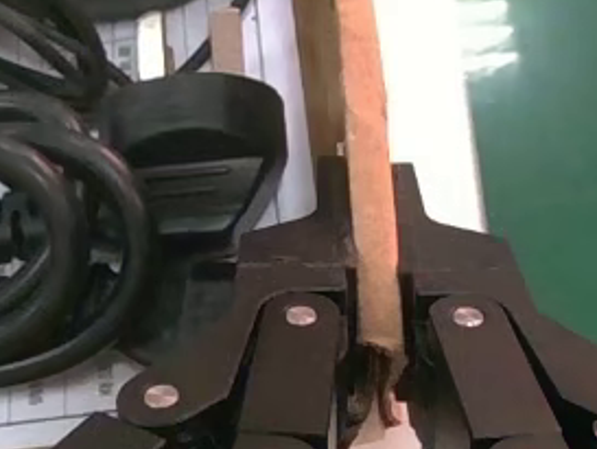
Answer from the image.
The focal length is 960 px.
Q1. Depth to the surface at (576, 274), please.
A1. 29.4 in, roughly.

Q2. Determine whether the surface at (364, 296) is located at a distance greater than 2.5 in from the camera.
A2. yes

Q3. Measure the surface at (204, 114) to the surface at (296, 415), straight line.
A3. About 3.2 in, straight-line.

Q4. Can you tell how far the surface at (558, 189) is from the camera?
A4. 30.0 in, roughly.

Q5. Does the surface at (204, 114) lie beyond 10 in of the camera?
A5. no

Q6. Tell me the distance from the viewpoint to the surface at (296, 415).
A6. It's roughly 3.8 in from the lens.

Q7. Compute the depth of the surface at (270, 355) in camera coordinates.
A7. 4.2 in or so.

